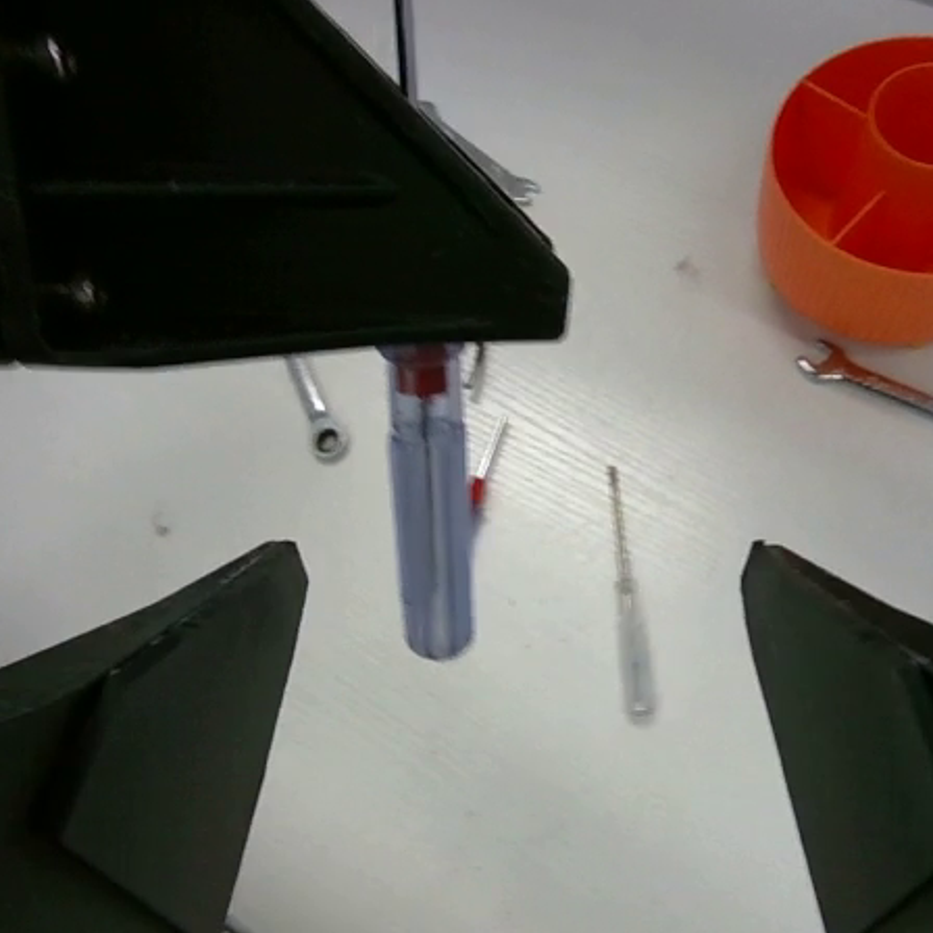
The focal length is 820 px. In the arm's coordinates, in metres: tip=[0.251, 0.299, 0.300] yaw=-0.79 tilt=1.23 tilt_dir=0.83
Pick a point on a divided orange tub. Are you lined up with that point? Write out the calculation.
Divided orange tub: at (925, 167)
Spot straight below the gripper: (604, 695)
Offset right in the image ≈ 0.161 m
Offset up in the image ≈ 0.219 m
Image right, in the arm's axes = (cos(yaw), sin(yaw)) = (cos(-0.79), sin(-0.79)) = (0.704, -0.710)
Image up, in the arm's axes = (-sin(yaw), cos(yaw)) = (0.710, 0.704)
Move = offset right × image right + offset up × image up = 0.161 × (0.704, -0.710) + 0.219 × (0.710, 0.704) = (0.269, 0.040) m
Goal = tip + move = (0.251, 0.299) + (0.269, 0.040) = (0.520, 0.339) m
Length of the move = √(0.269² + 0.040²) = 0.272 m
Lined up (within 0.02 m)? 0.272 ≥ 0.02, so no
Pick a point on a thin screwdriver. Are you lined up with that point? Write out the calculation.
Thin screwdriver: at (634, 642)
Spot straight below the gripper: (604, 695)
Offset right in the image ≈ 0.016 m
Offset up in the image ≈ 0.026 m
Image right, in the arm's axes = (cos(yaw), sin(yaw)) = (cos(-0.79), sin(-0.79)) = (0.704, -0.710)
Image up, in the arm's axes = (-sin(yaw), cos(yaw)) = (0.710, 0.704)
Move = offset right × image right + offset up × image up = 0.016 × (0.704, -0.710) + 0.026 × (0.710, 0.704) = (0.030, 0.007) m
Goal = tip + move = (0.251, 0.299) + (0.030, 0.007) = (0.281, 0.306) m
Length of the move = √(0.030² + 0.007²) = 0.031 m
Lined up (within 0.02 m)? 0.031 ≥ 0.02, so no
